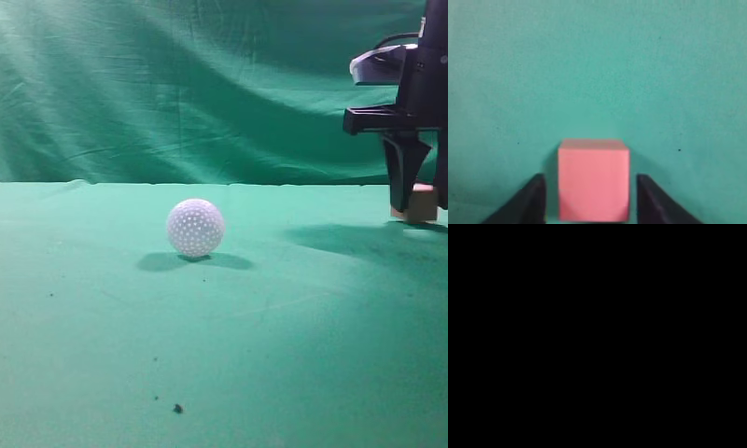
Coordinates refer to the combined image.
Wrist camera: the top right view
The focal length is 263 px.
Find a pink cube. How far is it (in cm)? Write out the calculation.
Pixel: (593, 180)
Endpoints: (557, 180), (629, 180)
Apparent span = 629 - 557 = 72 px
Real span ~ 3.2 cm
Depth = focal length * real span / apparent span = 263 * 3.2 / 72 = 11.7 cm
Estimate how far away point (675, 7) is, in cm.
14.3
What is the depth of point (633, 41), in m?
0.144
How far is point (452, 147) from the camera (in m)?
0.147
